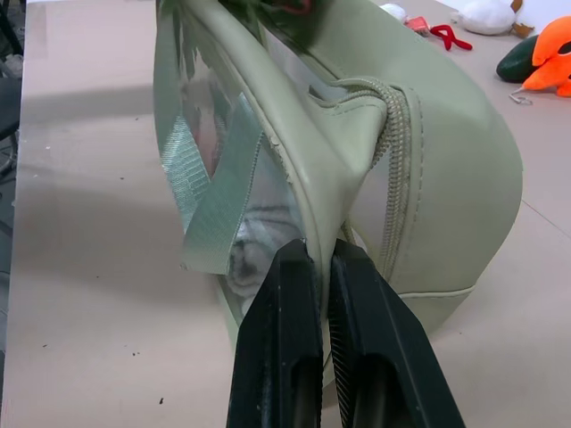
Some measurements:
What's the length of the vector from the spot at 28,312 to the spot at 207,181 in centimeters?
13.0 cm
What's the length of the vector from the spot at 347,94 to the spot at 127,392 in centimeters?
17.5 cm
What's the length of the vector from the spot at 348,241 to the spot at 148,295 in centimeters?
16.0 cm
